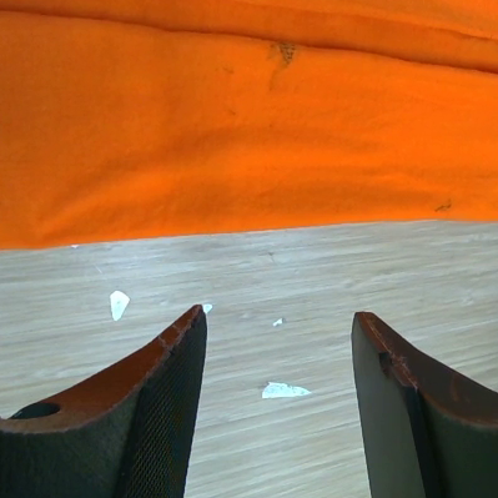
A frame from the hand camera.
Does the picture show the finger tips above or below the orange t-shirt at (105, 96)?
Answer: Below
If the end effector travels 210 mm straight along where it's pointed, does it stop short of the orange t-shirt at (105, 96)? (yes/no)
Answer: No
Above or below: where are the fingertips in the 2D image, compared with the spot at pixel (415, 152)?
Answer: Below
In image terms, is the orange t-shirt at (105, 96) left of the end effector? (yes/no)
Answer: Yes
